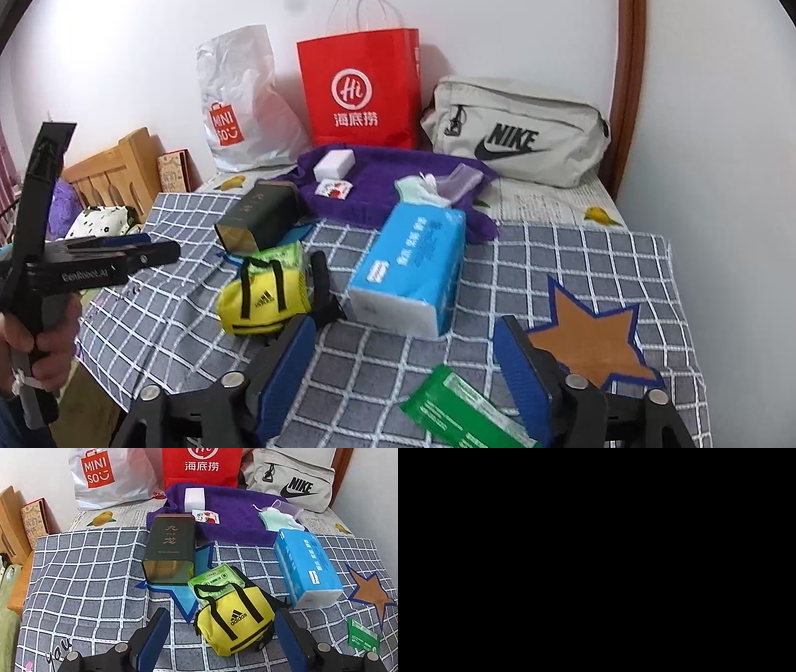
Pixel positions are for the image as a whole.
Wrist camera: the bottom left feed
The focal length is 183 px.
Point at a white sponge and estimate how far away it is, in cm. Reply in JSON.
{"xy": [194, 496], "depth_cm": 43.6}
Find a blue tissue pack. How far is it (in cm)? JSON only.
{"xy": [307, 567], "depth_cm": 28.2}
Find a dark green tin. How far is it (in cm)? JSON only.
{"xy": [169, 547], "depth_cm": 26.6}
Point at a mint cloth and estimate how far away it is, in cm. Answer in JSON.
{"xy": [278, 519], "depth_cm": 38.1}
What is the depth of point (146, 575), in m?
0.27
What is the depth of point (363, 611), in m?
0.28
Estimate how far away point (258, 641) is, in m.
0.24
